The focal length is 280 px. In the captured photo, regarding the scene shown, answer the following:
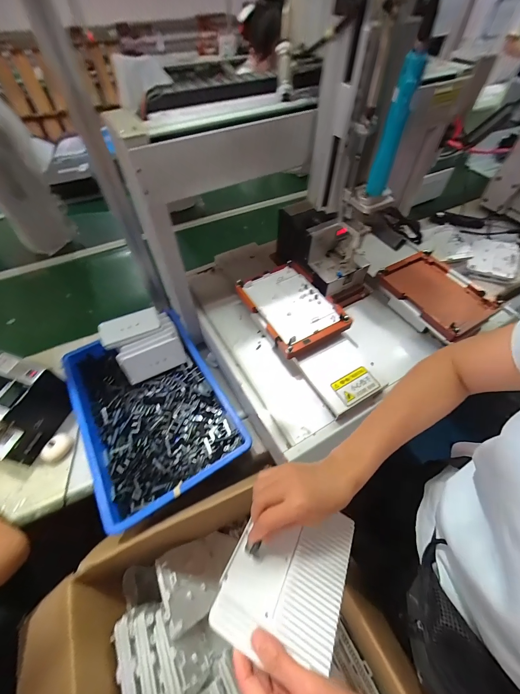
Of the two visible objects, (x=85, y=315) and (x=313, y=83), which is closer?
(x=313, y=83)

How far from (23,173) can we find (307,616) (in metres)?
1.249

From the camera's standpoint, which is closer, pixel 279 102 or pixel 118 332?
pixel 279 102

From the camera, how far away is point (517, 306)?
0.693 m

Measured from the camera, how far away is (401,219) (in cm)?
80.2

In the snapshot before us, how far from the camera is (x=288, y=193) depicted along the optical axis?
1.157 meters

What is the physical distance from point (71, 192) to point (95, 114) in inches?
37.79

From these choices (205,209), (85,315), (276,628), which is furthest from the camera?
(205,209)

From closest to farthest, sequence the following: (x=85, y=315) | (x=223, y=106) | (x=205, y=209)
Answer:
1. (x=223, y=106)
2. (x=85, y=315)
3. (x=205, y=209)

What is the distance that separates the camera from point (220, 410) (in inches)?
25.76

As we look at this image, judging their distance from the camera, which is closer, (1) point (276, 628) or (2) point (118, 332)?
(1) point (276, 628)

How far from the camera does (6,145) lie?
0.809m

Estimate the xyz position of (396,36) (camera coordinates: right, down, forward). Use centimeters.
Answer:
(18.2, -41.3, 37.3)

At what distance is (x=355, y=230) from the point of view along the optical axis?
0.549m

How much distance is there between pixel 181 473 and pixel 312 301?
0.454 meters

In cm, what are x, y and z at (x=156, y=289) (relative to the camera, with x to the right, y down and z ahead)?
(-27.1, -15.2, 73.5)

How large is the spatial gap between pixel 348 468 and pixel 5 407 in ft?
2.150

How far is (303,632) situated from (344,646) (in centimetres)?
45.9

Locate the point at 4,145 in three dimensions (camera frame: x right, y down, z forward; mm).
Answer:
(-738, -581, 808)

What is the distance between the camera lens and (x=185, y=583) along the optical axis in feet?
1.936

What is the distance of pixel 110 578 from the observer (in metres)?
0.533

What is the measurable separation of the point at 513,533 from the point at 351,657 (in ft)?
1.989

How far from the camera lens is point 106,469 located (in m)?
0.550
